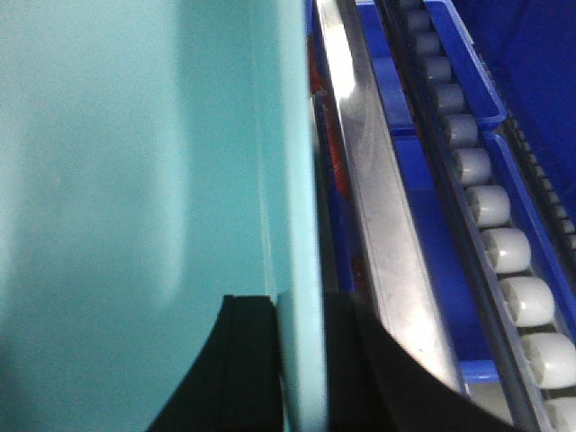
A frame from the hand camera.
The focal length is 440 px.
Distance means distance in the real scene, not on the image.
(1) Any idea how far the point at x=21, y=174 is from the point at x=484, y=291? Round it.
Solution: 28cm
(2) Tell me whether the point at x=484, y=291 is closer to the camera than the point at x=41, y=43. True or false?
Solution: false
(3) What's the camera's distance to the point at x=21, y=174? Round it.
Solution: 21cm
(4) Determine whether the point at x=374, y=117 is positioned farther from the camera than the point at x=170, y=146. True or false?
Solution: true
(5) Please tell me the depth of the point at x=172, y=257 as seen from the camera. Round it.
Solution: 21cm
